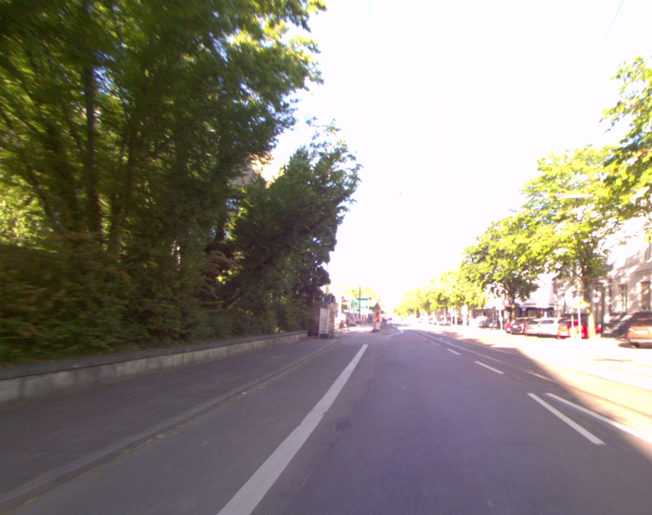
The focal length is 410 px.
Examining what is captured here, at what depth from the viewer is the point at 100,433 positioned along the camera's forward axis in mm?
6290

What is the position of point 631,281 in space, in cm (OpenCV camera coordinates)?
(2333, 157, 2741)

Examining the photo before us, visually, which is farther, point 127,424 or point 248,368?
point 248,368

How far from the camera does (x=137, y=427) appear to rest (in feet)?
21.4

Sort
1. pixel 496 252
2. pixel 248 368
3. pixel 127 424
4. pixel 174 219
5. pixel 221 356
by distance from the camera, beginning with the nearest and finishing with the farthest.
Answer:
1. pixel 127 424
2. pixel 174 219
3. pixel 248 368
4. pixel 221 356
5. pixel 496 252

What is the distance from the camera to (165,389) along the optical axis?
949 centimetres

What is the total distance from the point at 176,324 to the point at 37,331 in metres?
3.47

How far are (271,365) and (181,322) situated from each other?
3.01 metres

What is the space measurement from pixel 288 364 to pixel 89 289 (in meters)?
6.29

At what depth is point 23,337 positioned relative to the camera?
8.59m

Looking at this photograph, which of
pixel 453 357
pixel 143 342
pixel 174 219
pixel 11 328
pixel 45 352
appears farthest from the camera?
pixel 453 357

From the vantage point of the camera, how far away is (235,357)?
605 inches

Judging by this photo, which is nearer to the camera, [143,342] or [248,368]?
[143,342]

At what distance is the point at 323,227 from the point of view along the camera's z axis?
16.3 metres

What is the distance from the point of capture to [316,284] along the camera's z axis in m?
27.8

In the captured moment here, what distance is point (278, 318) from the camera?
24163mm

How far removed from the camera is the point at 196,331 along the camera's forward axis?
13.9m

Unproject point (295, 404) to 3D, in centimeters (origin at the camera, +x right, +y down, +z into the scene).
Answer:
(-53, 286, 805)

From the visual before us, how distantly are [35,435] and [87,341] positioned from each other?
11.6ft

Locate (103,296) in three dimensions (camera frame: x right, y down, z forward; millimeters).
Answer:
(-4493, 931, 9989)

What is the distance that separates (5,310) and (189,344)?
5779mm

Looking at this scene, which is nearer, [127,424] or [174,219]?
[127,424]

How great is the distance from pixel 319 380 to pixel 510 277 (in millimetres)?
32077
